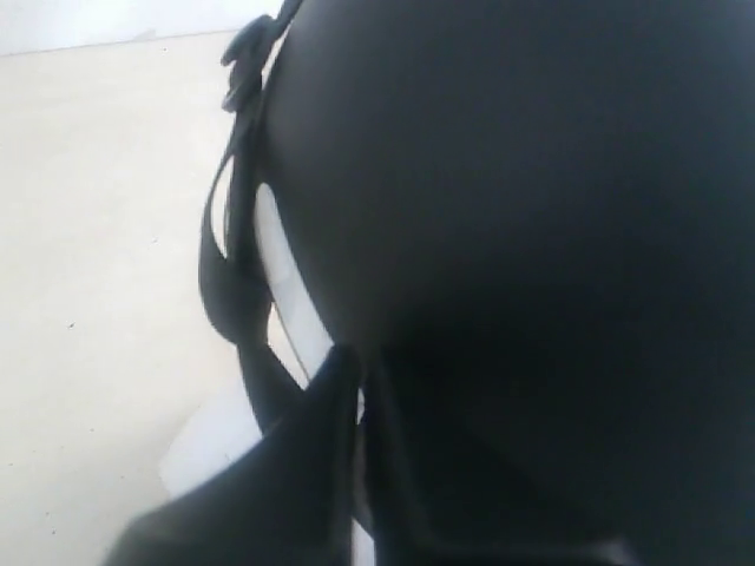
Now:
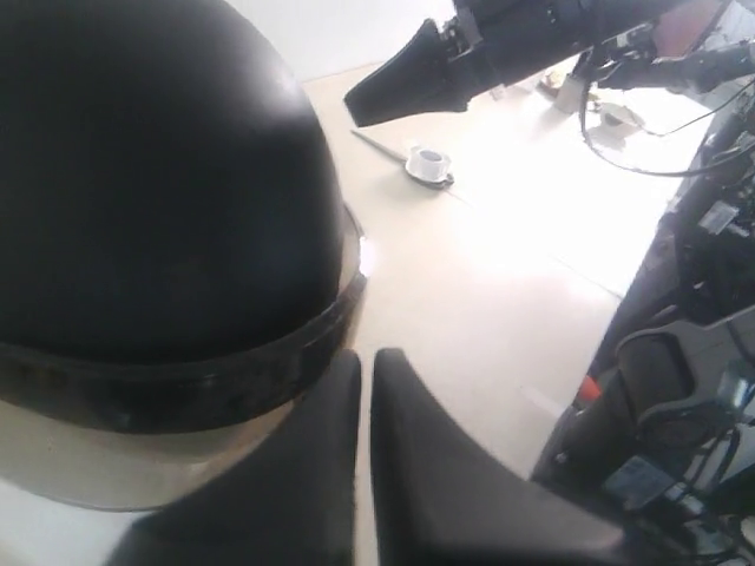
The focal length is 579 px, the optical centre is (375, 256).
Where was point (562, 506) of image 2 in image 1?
on the gripper
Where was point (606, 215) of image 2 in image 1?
out of view
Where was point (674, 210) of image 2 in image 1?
out of view
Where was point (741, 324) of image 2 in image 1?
out of view
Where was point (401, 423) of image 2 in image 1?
on the gripper
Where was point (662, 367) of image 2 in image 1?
out of view
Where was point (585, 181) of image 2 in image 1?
out of view
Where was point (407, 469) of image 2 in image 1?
on the gripper
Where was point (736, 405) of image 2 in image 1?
out of view
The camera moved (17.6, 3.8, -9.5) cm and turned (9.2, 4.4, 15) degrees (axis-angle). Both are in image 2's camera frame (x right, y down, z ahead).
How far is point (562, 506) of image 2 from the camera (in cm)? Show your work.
Same point in image 1: it moves with the camera, so can't triangulate
Depth ≈ 6.3 cm
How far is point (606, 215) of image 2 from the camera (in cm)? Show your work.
Same point in image 1: out of view, so can't triangulate
Depth ≈ 101.2 cm
